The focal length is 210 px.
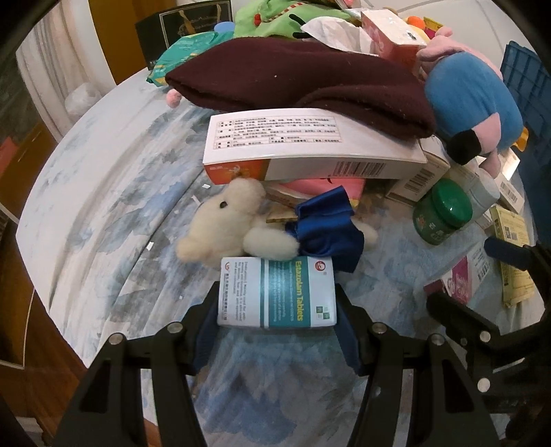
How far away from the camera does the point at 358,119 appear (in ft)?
0.356

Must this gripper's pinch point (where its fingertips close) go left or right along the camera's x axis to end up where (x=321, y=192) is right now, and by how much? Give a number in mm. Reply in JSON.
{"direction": "right", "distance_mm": 28}

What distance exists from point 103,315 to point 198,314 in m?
0.117

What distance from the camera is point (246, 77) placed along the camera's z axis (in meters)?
0.116

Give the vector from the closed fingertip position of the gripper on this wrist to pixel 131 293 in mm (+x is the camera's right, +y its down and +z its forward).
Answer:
(-110, 12, 1)

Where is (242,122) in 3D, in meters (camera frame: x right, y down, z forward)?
(-0.019, -0.065, 0.112)

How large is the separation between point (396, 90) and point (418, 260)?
5.05 inches

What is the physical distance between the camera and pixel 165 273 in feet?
0.457

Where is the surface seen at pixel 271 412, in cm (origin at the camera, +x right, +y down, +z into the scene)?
(-0.2, 11.2, 9.7)

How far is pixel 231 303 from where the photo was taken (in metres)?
0.097

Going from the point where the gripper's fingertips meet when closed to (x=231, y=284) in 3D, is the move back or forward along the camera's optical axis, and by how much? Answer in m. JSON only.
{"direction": "back", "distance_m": 0.030}

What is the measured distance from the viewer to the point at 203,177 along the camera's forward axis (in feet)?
0.587

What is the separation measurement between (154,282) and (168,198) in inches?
2.97

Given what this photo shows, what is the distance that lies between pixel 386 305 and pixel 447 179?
4.37 inches

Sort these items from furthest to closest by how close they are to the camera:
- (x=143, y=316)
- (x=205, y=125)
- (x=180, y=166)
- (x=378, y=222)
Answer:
(x=205, y=125) > (x=180, y=166) > (x=378, y=222) > (x=143, y=316)

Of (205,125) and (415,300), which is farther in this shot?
(205,125)

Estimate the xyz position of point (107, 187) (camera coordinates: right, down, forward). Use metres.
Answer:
(-0.191, -0.052, 0.183)

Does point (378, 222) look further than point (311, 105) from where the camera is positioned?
Yes

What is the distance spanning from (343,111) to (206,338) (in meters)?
0.142

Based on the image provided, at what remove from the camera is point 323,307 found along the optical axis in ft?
0.308

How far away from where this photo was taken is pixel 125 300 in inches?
5.08

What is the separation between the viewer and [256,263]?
0.104 m

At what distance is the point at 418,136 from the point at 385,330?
10.8 centimetres

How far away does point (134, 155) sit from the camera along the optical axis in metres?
0.204

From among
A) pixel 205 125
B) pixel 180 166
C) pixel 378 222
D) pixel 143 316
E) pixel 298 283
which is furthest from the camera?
pixel 205 125

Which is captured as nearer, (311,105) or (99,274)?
(311,105)

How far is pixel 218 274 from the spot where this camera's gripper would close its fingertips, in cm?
3.9
